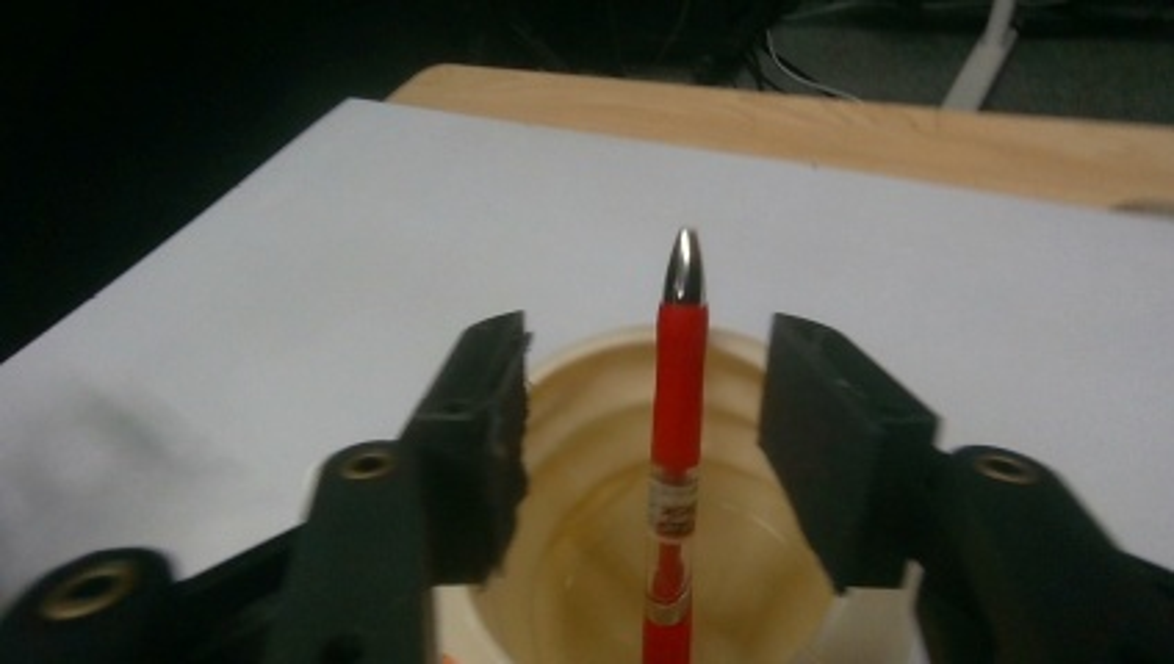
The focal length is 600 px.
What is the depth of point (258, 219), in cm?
41.9
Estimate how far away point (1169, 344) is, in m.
0.216
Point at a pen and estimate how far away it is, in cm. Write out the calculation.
Position in the image: (682, 319)
Edges: (651, 445), (698, 448)
Size in the image = sqrt((698 - 651)^2 + (448 - 445)^2) = 47 px
Actual size: about 1.1 cm
Depth = focal length * actual size / size in the image = 600 * 1.1 / 47 = 14.0 cm
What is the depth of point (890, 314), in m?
0.252
